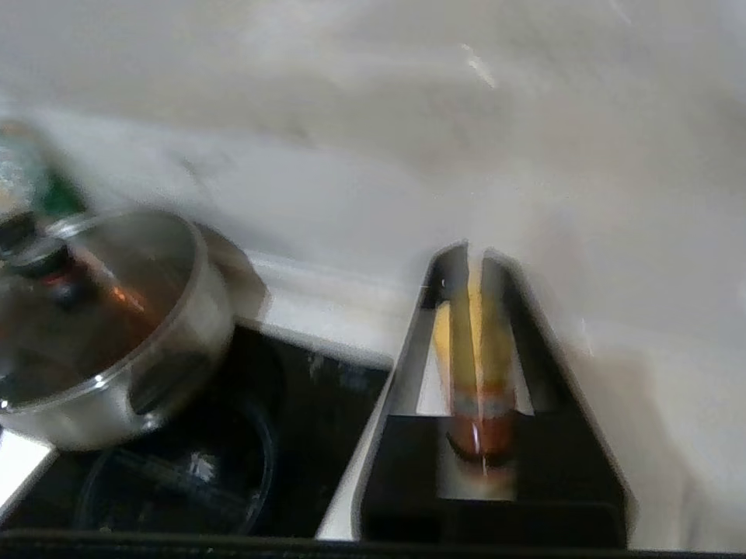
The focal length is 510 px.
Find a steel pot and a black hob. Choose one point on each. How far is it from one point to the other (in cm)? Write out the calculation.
Steel pot: at (79, 367), depth ≈ 47.9 cm
Black hob: at (235, 472), depth ≈ 48.1 cm
Difference across the image ≈ 18.0 cm
Depth difference = 48.1 - 47.9 = 0.2 cm
Total distance = √(difference across the image² + depth difference²) = √(18.0² + 0.2²) = 18.0 cm
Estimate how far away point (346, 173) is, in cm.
44.5
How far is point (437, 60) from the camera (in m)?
0.332
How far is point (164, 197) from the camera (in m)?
0.568
